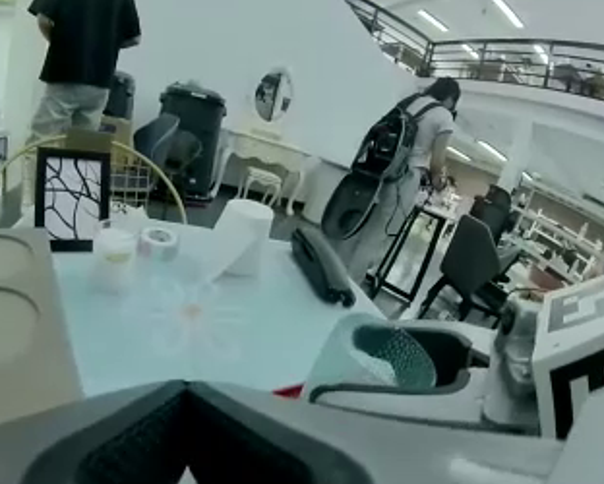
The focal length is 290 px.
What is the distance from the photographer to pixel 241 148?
2.78 metres

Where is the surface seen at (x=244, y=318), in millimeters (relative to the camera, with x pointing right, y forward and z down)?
(-68, 363, 98)

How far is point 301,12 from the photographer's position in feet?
8.76

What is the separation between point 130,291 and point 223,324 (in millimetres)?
122

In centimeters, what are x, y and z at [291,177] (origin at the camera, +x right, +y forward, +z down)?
(-9.7, 321.3, -69.9)

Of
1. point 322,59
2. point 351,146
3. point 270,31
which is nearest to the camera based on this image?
point 270,31

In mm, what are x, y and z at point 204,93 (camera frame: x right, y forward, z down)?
(-687, 2044, -1169)

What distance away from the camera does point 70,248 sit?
12.34 inches

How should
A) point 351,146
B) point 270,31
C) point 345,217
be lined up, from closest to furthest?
1. point 345,217
2. point 270,31
3. point 351,146

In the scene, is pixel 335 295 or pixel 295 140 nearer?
pixel 335 295

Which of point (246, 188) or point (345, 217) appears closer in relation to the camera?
point (345, 217)

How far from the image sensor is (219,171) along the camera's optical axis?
8.924 feet

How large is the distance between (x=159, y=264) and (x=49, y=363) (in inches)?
10.59

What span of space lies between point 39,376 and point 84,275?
8.38 inches

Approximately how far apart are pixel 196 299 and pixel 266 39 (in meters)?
3.10

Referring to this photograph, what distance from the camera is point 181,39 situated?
7.374 feet

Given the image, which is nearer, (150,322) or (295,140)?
(150,322)

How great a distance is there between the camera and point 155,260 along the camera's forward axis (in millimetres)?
388

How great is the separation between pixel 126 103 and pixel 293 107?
1.75 metres

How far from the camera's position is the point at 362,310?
1.664 feet

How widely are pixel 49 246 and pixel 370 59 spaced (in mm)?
3844

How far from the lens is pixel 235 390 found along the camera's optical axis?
9.8 cm

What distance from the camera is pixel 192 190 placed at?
2.34 metres
